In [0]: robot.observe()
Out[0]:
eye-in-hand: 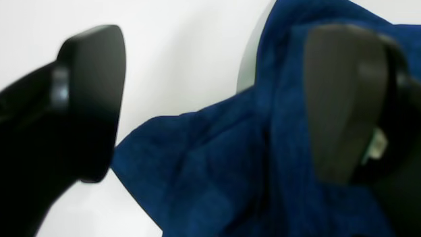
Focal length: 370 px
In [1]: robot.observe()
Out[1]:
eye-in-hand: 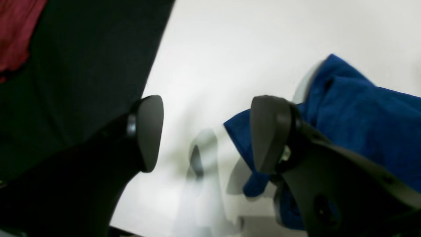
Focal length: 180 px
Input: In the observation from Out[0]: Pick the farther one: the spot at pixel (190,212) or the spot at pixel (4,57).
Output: The spot at pixel (4,57)
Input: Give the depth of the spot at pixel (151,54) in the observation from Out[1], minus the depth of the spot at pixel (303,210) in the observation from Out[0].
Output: 45 millimeters
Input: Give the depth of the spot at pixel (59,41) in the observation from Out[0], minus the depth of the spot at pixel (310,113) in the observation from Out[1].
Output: 30 millimeters
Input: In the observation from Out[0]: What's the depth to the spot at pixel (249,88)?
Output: 180 millimeters
